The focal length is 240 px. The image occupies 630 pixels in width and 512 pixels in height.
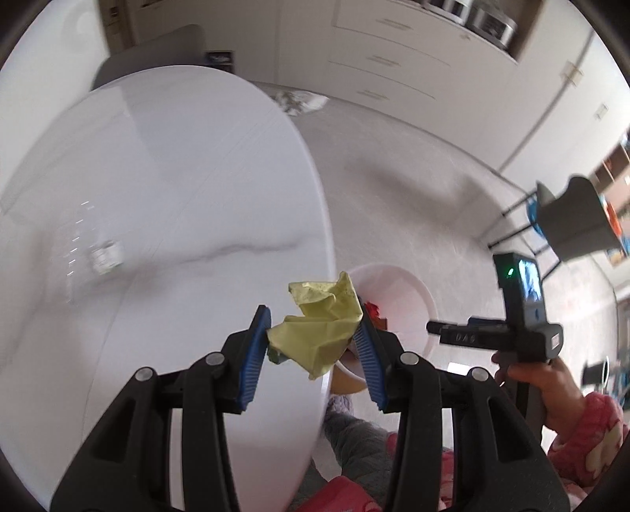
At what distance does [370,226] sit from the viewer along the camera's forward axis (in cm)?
114.9

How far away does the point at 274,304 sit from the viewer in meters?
0.226

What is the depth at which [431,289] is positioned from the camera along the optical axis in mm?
1047

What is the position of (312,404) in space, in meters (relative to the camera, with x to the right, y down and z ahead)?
(0.003, 0.136, 0.193)

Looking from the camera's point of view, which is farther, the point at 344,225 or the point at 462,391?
the point at 344,225

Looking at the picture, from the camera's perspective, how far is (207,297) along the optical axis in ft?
0.725

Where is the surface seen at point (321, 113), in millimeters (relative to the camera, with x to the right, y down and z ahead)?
(83, -1003, 1483)

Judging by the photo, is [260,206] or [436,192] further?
[436,192]

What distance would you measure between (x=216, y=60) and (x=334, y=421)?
2.508m

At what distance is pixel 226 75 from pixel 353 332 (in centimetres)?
56.1

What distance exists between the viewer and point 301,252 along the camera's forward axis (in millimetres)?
251

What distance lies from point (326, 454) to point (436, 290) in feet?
2.909

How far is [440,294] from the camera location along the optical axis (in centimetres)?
104.4

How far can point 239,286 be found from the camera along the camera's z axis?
0.229 metres

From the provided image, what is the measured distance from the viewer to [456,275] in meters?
1.093

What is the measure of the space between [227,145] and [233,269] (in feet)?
0.613

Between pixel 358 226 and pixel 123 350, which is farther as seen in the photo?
pixel 358 226

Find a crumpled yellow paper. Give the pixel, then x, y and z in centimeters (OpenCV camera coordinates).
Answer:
(317, 327), at (0.3, 3.2, 10.7)
